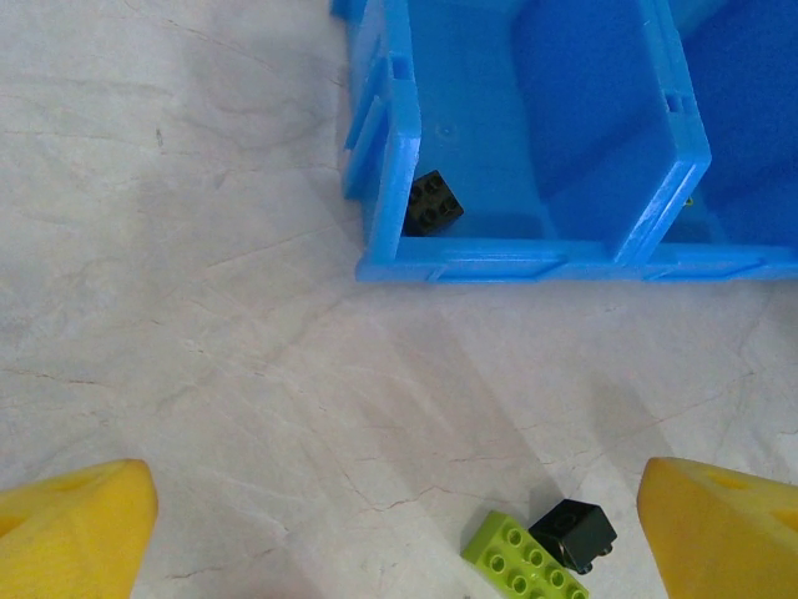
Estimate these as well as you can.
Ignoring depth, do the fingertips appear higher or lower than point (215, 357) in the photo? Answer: lower
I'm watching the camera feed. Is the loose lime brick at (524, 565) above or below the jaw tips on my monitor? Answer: below
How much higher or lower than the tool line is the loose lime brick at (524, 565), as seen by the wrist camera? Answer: 163 mm down
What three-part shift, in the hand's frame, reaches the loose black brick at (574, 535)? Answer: 95 mm right, 150 mm down, 107 mm forward
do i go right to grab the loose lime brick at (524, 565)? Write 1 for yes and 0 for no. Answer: 1
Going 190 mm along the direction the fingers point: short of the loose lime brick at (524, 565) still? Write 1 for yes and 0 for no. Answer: 0
